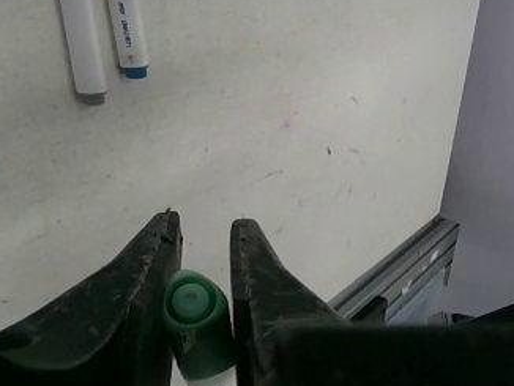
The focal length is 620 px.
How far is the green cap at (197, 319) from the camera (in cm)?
13.7
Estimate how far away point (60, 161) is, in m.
0.276
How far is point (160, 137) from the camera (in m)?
0.321
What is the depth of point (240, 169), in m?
0.386
